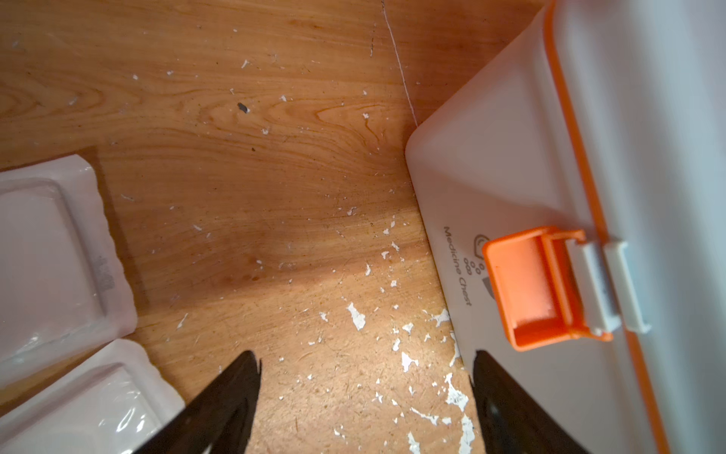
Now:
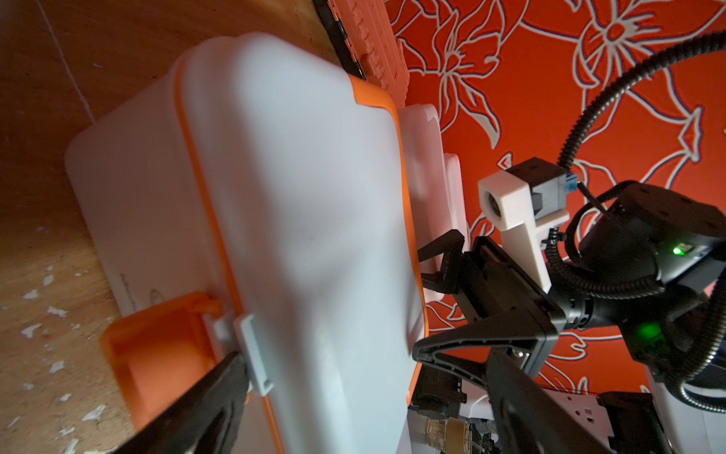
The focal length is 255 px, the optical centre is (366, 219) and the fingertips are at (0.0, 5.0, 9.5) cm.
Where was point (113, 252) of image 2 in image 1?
[435, 208]
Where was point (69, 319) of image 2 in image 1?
[399, 253]
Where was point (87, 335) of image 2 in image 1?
[406, 268]
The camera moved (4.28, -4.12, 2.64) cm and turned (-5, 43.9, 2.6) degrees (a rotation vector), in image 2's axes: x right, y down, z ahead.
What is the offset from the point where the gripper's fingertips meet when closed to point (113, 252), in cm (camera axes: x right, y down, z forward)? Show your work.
Match in image 1: (435, 208)
Lens distortion: small
Without the rotation = (435, 208) rotated by (5, -43.9, -2.6) degrees = (224, 184)
Shift in x = 224 − 113 = 111 px
Pixels from centre = 224 − 366 = -142 px
Depth = (focal length × move right − pixels from centre × move ahead) ÷ shift = (255 × 4.28 − (-142) × 2.64) ÷ 111 = (1091.4 − (-374.88)) ÷ 111 = 1466.28 ÷ 111 = 13.2 cm
Right of the camera = (x − centre x) × depth ÷ focal length = (113 − 366) × 13.2 ÷ 255 = -13.1 cm
Down from the camera = (y − centre y) × depth ÷ focal length = (252 − 219) × 13.2 ÷ 255 = 1.7 cm
Offset = (right, down, depth) − fingertips = (-13.1, 1.7, 13.2) − (0.0, 5.0, 9.5) = (-13.1, -3.3, 3.7) cm
Would the fingertips close on that exact spot? no
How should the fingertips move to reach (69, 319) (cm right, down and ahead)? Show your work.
Match in image 1: (399, 253)
Lens distortion: small
Without the rotation = (399, 253) rotated by (5, -43.9, -2.6) degrees = (179, 238)
Shift in x = 179 − 69 = 110 px
Pixels from centre = 179 − 366 = -187 px
Depth = (focal length × move right − pixels from centre × move ahead) ÷ shift = (255 × 4.28 − (-187) × 2.64) ÷ 110 = (1091.4 − (-493.68)) ÷ 110 = 1585.08 ÷ 110 = 14.4 cm
Right of the camera ≈ -16.9 cm
Down from the camera ≈ 5.3 cm
Offset = (right, down, depth) − fingertips = (-16.9, 5.3, 14.4) − (0.0, 5.0, 9.5) = (-16.9, 0.3, 4.9) cm
Would the fingertips close on that exact spot? no
